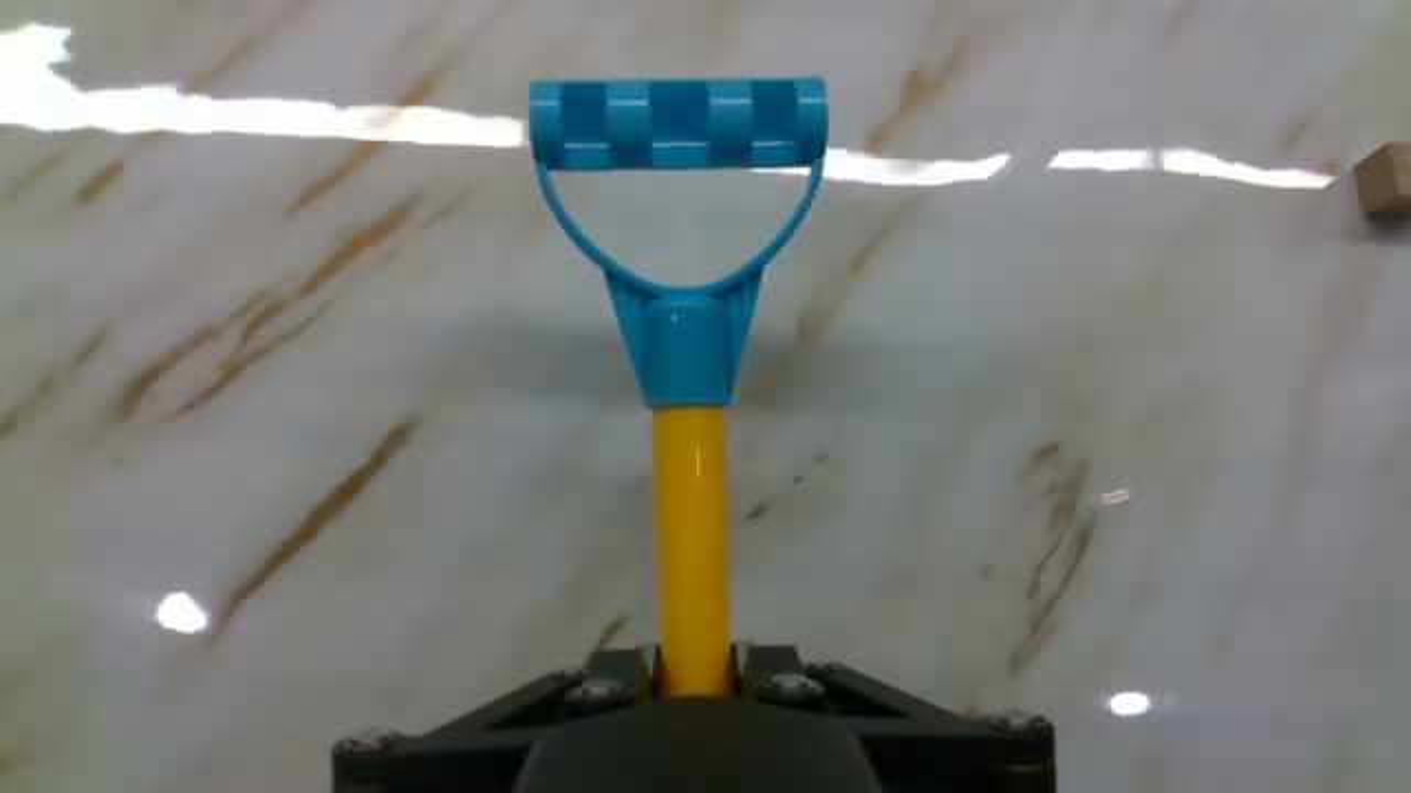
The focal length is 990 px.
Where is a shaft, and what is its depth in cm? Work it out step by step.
Position in the image: (688, 529)
Edges: (658, 552), (729, 549)
Size in the image = √((729 - 658)² + (552 - 549)²) = 71 px
Actual size ≈ 1.1 cm
Distance = focal length · actual size / size in the image = 990 · 1.1 / 71 = 15.3 cm
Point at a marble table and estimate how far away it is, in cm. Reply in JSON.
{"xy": [331, 397], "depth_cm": 31.9}
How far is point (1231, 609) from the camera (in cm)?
30.8
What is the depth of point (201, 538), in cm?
30.8
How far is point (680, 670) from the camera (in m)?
0.158
